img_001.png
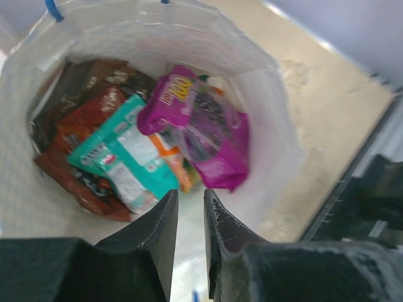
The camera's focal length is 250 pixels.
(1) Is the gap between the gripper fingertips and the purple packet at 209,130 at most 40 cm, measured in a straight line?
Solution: yep
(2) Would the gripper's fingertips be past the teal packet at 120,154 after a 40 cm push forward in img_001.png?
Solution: yep
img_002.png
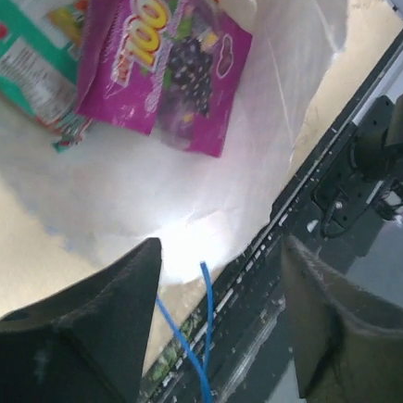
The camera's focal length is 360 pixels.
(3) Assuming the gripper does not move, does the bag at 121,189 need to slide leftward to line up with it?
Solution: nope
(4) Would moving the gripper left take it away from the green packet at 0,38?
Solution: nope
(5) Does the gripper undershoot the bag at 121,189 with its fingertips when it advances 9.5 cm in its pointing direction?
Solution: yep
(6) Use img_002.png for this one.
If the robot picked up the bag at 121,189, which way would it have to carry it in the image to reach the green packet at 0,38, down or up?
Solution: up
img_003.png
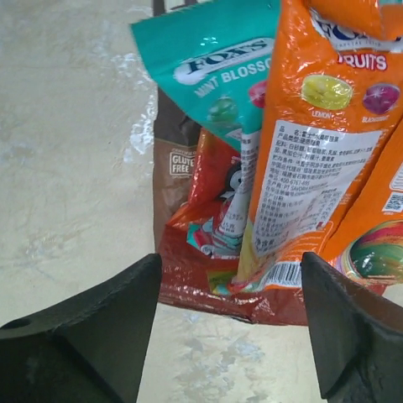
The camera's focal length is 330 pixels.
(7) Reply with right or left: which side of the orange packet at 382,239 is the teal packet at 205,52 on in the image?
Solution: left
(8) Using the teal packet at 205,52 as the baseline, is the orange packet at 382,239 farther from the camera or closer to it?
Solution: farther
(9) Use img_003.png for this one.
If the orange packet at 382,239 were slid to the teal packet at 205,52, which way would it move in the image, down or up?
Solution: up
